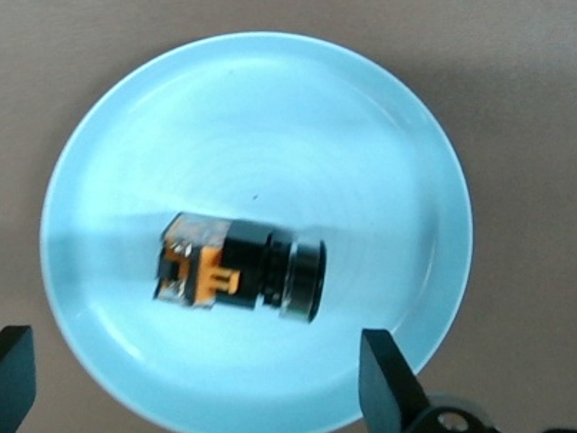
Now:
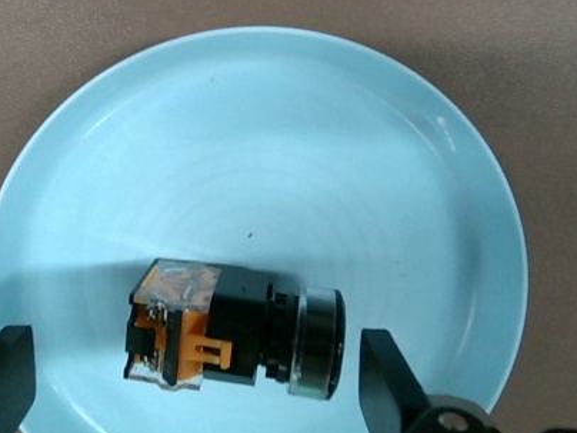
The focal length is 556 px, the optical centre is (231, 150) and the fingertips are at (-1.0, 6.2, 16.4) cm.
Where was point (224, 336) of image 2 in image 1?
[232, 267]
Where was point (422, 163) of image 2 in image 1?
[394, 146]
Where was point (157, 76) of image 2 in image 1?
[188, 67]
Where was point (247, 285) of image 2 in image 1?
[252, 233]
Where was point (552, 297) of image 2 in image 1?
[495, 260]
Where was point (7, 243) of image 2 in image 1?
[64, 194]
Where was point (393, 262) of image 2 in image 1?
[368, 224]
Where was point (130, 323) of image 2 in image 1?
[161, 256]
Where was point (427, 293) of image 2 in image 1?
[395, 250]
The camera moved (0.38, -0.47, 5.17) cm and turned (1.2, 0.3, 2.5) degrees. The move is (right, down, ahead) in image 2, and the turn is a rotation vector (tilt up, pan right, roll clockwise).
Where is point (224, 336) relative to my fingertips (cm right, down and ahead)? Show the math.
Match in image 1: (232, 267)
Lens distortion: small
With the camera's turn undone = (232, 267) rotated by (-1.2, -0.3, -2.5) degrees = (234, 279)
Parallax in y = 279 − 336 = -57 px
Pixels from centre = 279 − 150 = 129 px
Depth = (focal length × move down − pixels from centre × move ahead) / parallax = (556 × (-0.47) − 129 × 5.17) / (-57) = (-261.32 − 666.93) / (-57) = -928.25 / (-57) = 16.3 cm
Right of the camera = (x − centre x) × depth / focal length = (224 − 231) × 16.3 / 556 = -0.2 cm
Down from the camera = (y − centre y) × depth / focal length = (336 − 150) × 16.3 / 556 = 5.5 cm
Offset = (right, down, depth) − fingertips = (-0.2, 5.5, 16.3) − (-1.0, 6.2, 16.4) = (0.8, -0.7, -0.1) cm
If I closed now, would that point be between the fingertips? yes
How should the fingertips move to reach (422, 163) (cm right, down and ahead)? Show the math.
Match in image 1: (394, 146)
Lens distortion: small
With the camera's turn undone = (394, 146) rotated by (-1.2, -0.3, -2.5) degrees = (391, 151)
Parallax in x = 391 − 422 = -31 px
Pixels from centre = 391 − 231 = 160 px
Depth = (focal length × move right − pixels from centre × move ahead) / parallax = (556 × 0.38 − 160 × 5.17) / (-31) = (211.28 − 827.2) / (-31) = -615.92 / (-31) = 19.9 cm
Right of the camera = (x − centre x) × depth / focal length = (422 − 231) × 19.9 / 556 = 6.8 cm
Down from the camera = (y − centre y) × depth / focal length = (163 − 150) × 19.9 / 556 = 0.5 cm
Offset = (right, down, depth) − fingertips = (6.8, 0.5, 19.9) − (-1.0, 6.2, 16.4) = (7.8, -5.7, 3.5) cm
If I closed now, would that point be between the fingertips? no
